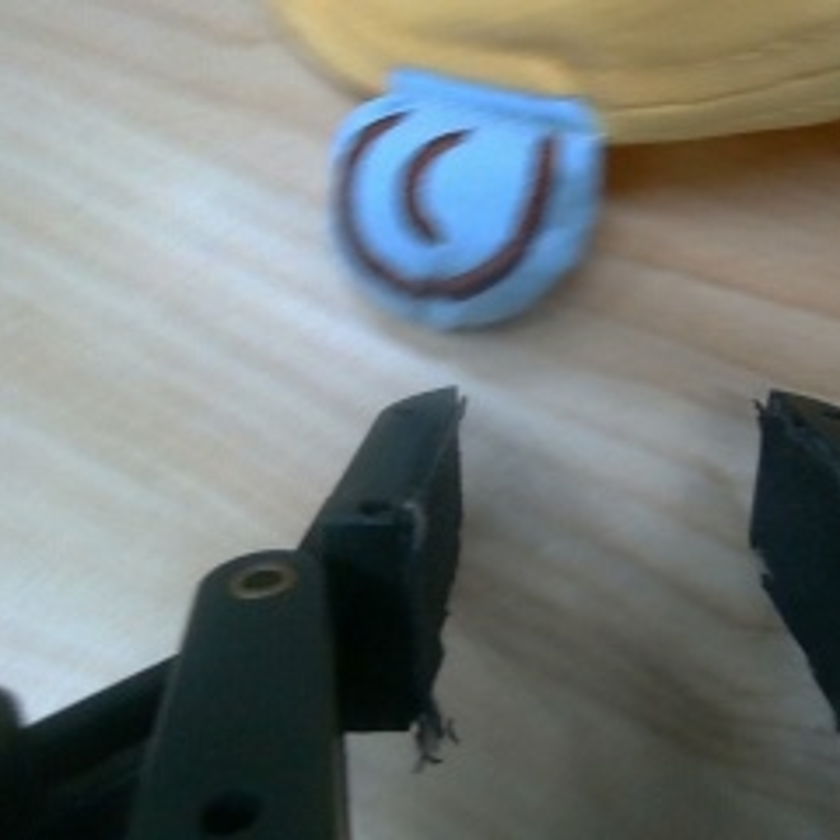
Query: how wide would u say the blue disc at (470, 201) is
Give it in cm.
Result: 4.1cm
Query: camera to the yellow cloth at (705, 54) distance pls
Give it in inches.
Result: 3.7in
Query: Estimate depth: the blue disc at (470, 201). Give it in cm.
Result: 11.0cm
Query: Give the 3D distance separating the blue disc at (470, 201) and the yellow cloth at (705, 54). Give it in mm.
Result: 37mm
